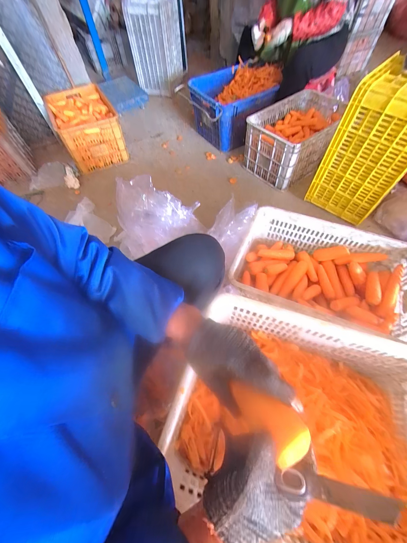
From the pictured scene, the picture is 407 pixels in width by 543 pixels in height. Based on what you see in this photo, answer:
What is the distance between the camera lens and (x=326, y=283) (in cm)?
79.3

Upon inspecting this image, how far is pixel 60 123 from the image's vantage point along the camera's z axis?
4.212ft

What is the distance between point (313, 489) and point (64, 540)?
0.23 m

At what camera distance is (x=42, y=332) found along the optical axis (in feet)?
0.67

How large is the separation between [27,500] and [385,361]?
2.419ft

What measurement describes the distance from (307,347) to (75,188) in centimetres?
150.2

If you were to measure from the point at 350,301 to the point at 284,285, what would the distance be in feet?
0.69

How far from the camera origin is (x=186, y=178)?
135.4 centimetres

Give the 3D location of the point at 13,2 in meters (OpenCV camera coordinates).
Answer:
(-1.173, -1.663, 1.328)

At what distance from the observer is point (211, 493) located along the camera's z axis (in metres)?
0.24

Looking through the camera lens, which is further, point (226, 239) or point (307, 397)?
point (226, 239)

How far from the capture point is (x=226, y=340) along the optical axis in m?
0.31

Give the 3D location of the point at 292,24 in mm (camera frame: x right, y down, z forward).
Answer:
(440, -1220, 1062)

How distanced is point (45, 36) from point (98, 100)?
48.4 centimetres

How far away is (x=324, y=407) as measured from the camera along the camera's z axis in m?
0.55

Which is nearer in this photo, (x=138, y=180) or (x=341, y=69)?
(x=138, y=180)

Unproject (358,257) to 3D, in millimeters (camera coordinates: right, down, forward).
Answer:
(554, -49, 771)

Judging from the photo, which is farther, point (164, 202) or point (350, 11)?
point (350, 11)

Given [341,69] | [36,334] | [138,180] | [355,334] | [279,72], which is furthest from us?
[341,69]

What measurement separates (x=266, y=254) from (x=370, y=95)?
0.63 m

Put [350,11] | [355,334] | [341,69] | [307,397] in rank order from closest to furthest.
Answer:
1. [355,334]
2. [307,397]
3. [350,11]
4. [341,69]

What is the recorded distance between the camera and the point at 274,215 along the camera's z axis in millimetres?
798

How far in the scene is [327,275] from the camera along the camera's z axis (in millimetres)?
811
